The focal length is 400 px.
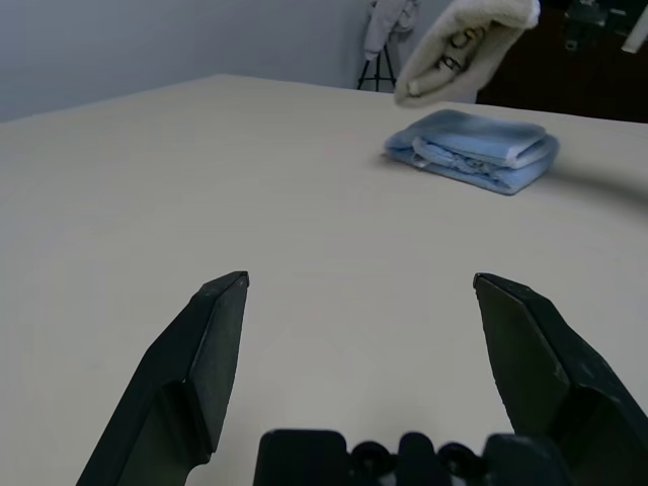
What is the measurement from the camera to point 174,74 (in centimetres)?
112.6

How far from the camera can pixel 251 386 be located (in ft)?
0.74

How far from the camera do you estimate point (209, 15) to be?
3.889 feet

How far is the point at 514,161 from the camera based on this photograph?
0.40 meters

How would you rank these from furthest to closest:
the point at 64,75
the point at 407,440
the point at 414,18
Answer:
the point at 414,18 > the point at 64,75 > the point at 407,440

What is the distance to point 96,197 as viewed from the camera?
17.39 inches

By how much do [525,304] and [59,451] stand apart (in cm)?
22.3

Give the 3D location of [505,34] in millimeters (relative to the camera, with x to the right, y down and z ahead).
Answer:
(162, -188, 352)

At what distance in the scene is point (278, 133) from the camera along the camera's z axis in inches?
24.10

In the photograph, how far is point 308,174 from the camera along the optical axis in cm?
47.1

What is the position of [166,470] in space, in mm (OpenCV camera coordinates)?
(-28, 40, 72)

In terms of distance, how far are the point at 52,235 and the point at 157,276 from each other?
0.14m

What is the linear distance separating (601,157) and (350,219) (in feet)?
1.12

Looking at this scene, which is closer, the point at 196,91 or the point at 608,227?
the point at 608,227

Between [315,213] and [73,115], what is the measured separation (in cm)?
62.6

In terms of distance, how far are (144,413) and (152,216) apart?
14.44 inches

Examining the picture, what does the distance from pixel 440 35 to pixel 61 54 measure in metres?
0.85

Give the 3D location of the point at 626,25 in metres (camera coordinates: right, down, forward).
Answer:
(0.242, -0.177, 0.318)

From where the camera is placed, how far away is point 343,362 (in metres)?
0.23

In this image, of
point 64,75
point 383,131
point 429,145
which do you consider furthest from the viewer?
point 64,75

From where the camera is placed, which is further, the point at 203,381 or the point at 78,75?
the point at 78,75

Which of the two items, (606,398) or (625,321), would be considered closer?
(606,398)

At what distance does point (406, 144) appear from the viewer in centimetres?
47.7
